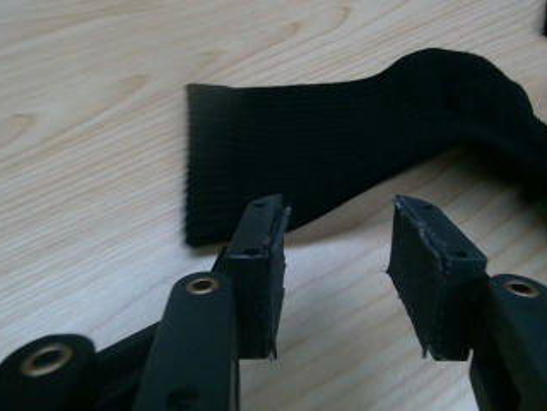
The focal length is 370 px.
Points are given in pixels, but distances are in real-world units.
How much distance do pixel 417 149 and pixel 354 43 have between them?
80 millimetres

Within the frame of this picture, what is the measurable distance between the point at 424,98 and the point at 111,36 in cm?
15.5

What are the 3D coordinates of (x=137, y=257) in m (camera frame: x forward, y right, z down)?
(0.135, -0.048, 0.018)

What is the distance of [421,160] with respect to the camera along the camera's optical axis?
0.484 feet

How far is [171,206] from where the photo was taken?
0.144m

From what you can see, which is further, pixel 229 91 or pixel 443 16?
pixel 443 16

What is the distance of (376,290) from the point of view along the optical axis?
129 millimetres

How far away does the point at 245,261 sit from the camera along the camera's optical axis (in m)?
0.073

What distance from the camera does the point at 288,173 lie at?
139mm

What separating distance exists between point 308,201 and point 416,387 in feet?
0.234

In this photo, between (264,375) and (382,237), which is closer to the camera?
(264,375)

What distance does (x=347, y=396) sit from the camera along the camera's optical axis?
0.113 m

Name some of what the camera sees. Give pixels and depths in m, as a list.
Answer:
- ribbed cuff [223, 161]: 0.142 m

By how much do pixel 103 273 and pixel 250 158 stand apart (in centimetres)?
6.5

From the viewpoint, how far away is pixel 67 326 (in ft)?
0.405

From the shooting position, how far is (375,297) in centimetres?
12.7

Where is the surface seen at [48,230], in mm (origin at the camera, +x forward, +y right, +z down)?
(140, -81, 9)

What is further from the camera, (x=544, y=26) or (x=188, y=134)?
(x=544, y=26)
